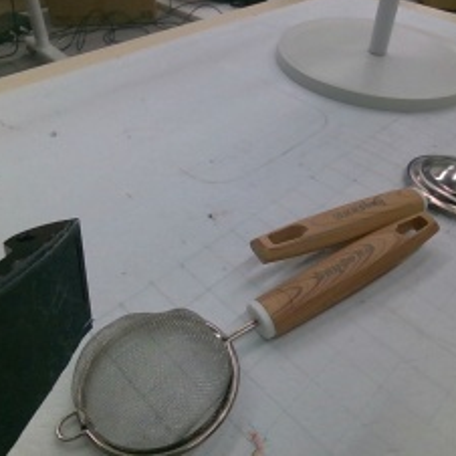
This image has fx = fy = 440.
(1) Which one's nearer, the wooden handle located at (335, 226) or the scoop located at (454, 188)?
Solution: The wooden handle
(2) Do you know how wide the wooden handle located at (335, 226) is?
Solution: Approximately 1.9cm
(3) How far into the scene is the small sieve located at (156, 384), counting from the camera?
Solution: Approximately 19.4cm
